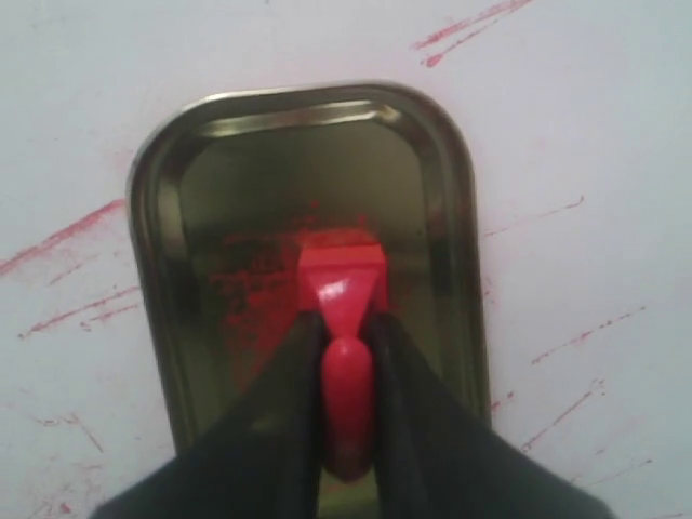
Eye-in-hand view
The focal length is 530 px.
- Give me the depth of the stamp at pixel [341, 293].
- 11.4 centimeters.
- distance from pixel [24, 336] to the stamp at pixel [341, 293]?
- 8.2 centimeters.
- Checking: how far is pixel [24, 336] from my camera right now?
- 13.4 centimeters.
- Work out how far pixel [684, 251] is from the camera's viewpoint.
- 15.4 centimeters.
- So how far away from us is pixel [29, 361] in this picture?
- 13.5 centimeters.
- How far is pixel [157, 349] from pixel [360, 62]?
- 8.8 centimeters.
